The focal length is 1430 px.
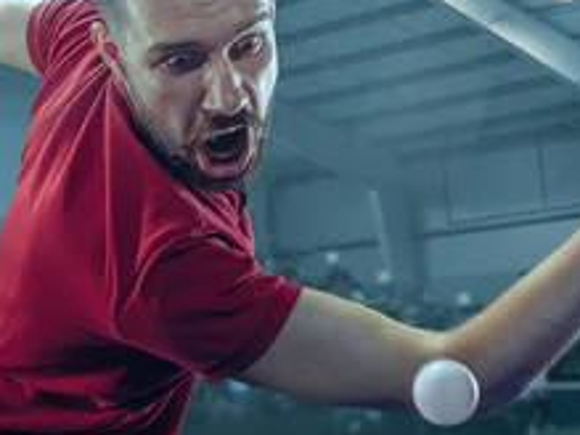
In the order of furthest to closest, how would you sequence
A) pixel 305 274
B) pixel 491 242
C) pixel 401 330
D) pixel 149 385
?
1. pixel 491 242
2. pixel 305 274
3. pixel 149 385
4. pixel 401 330

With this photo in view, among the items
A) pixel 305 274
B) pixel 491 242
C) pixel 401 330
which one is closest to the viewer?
pixel 401 330

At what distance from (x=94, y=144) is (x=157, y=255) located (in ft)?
1.07

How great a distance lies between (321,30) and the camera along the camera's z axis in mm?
16351

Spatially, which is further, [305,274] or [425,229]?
[425,229]

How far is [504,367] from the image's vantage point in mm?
1714

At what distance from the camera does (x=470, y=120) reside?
18806 millimetres

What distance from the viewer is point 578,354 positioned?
43.7ft

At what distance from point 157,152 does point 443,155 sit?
18.2m

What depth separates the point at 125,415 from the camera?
2115 mm

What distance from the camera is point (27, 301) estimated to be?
1996 millimetres

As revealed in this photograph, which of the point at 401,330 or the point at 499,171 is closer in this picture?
the point at 401,330

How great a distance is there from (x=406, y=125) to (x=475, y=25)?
4.55m

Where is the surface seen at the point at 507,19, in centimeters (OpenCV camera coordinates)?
(225, -205, 1498)

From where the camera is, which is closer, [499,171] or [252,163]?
[252,163]

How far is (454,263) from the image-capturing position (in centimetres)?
2001

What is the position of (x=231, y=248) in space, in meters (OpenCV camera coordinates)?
(-0.07, 0.04, 1.75)

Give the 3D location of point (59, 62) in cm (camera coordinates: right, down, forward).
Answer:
(-38, -26, 234)

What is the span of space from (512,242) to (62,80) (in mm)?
17450

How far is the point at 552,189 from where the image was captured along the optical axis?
19.0m

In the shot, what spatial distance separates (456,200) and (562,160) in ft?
5.67

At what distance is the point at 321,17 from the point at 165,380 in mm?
14195

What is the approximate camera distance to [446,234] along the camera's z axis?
20083mm
